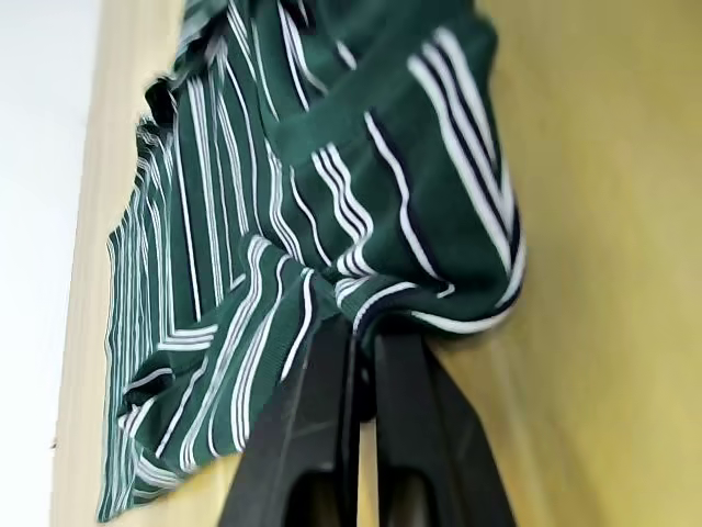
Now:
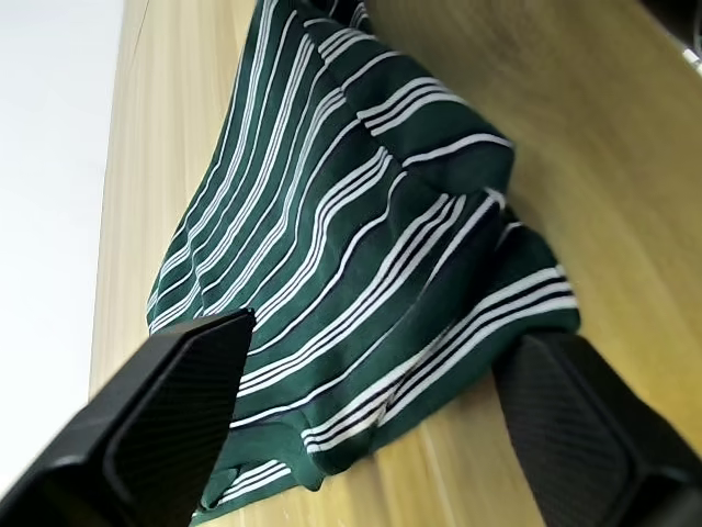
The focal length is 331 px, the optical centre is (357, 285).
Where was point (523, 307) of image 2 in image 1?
moved
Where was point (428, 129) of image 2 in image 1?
moved
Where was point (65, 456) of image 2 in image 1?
on the gripper
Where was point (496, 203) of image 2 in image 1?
moved
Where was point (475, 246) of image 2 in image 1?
moved
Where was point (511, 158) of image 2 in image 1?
moved
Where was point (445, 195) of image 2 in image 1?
moved
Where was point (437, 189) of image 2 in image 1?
moved
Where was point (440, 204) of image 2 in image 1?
moved
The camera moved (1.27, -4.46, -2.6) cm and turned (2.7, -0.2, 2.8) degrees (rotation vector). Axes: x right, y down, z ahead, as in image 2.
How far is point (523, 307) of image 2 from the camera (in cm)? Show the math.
Match in image 1: it moved, so can't triangulate
Depth by eye ≈ 7.4 cm
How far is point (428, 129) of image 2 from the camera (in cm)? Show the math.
Match in image 1: it moved, so can't triangulate
Depth by eye ≈ 9.0 cm
